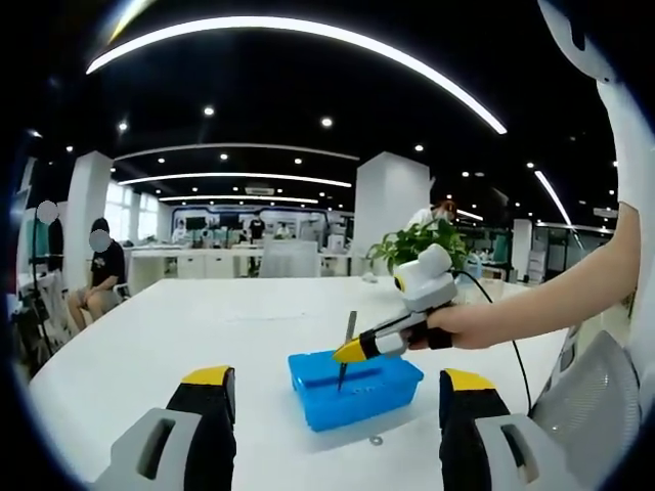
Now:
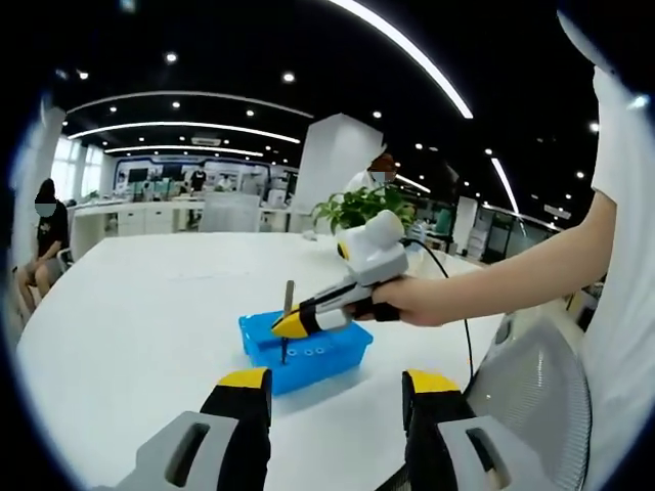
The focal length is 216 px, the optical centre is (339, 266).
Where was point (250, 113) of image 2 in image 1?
[298, 161]
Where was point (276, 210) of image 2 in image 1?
[337, 255]
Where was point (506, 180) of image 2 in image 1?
[552, 192]
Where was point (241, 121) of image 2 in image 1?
[290, 169]
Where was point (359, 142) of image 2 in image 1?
[408, 179]
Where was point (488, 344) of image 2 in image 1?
[549, 372]
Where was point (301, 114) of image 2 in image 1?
[347, 157]
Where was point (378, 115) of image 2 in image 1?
[420, 148]
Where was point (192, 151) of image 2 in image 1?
[248, 201]
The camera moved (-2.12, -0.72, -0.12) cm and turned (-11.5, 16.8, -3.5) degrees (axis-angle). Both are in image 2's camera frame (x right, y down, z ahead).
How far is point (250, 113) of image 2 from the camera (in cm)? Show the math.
In image 1: (298, 161)
Lens distortion: too large to triangulate
Estimated depth: about 323.8 cm
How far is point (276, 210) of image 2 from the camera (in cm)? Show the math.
In image 1: (337, 255)
Lens distortion: small
Without the rotation = (337, 255) rotated by (11.5, -16.8, 3.5) degrees = (272, 206)
Parallax in x = 272 - 276 = -4 px, too small to triangulate
Estimated depth: about 307.6 cm
